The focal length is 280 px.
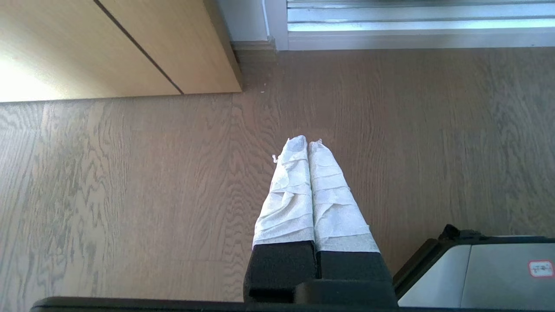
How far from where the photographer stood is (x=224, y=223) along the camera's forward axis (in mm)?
683

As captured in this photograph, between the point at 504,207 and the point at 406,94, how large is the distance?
0.353 metres

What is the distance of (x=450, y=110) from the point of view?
71.2cm

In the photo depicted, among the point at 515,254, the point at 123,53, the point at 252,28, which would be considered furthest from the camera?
the point at 252,28

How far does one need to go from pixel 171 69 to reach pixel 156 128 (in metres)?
0.194

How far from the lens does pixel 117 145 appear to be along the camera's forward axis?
73.5cm

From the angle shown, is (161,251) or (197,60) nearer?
(197,60)

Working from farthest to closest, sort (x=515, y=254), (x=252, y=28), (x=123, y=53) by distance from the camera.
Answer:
(x=252, y=28), (x=123, y=53), (x=515, y=254)

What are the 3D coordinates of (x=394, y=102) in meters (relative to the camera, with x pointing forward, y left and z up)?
(0.724, -0.297, 0.144)

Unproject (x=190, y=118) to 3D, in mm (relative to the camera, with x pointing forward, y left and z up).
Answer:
(740, 232, 105)

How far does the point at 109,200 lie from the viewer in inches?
27.90

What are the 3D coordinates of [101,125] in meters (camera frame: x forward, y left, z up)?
(0.748, 0.475, 0.089)

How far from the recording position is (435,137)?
700 mm

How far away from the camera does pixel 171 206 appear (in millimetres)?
697

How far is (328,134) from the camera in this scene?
0.714 meters

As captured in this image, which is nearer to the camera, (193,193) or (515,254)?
(515,254)

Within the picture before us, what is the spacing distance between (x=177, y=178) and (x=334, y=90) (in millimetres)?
464

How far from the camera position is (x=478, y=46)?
0.736 metres

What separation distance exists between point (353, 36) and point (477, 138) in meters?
0.398

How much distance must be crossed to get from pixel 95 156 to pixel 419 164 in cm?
82.8

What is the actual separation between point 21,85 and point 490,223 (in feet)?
3.797

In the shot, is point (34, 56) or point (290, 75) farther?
point (290, 75)

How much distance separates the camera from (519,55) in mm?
731
